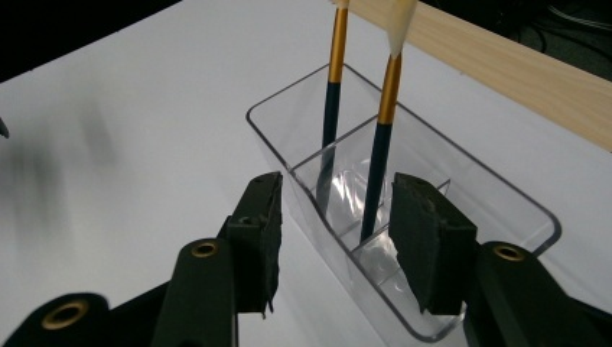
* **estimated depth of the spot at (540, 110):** 28.4 centimeters
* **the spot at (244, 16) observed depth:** 42.8 centimeters
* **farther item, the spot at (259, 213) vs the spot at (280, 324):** the spot at (280, 324)
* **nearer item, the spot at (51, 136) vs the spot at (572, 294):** the spot at (572, 294)
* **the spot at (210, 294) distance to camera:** 5.6 centimeters
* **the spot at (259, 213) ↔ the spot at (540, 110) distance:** 31.4 centimeters
